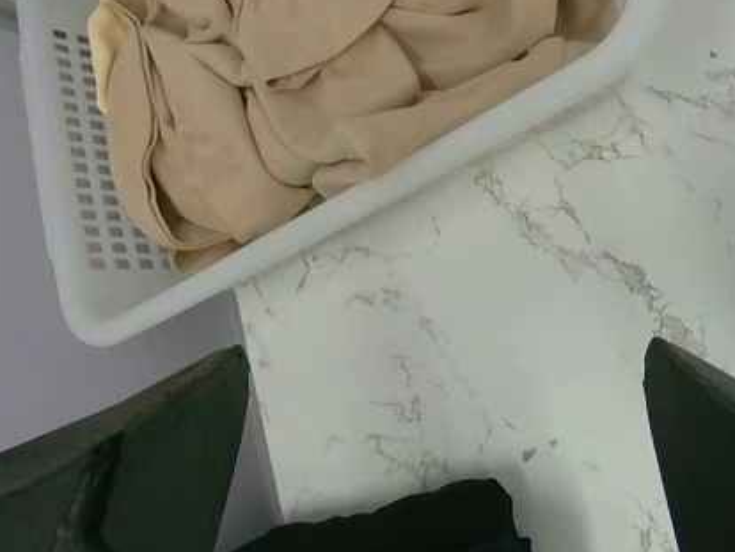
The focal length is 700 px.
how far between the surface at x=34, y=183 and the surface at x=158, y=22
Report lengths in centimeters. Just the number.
12.5
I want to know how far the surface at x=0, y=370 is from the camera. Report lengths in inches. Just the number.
15.6
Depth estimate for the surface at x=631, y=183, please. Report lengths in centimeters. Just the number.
32.2
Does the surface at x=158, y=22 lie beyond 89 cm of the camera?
Nope
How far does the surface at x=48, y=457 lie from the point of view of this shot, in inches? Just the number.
3.7
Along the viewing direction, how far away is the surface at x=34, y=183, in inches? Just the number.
17.8
